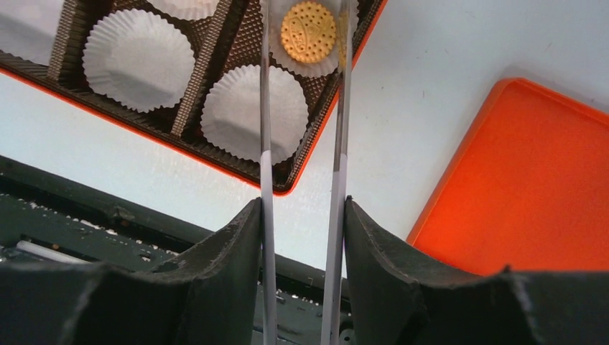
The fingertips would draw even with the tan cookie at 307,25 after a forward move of 6.9 in.
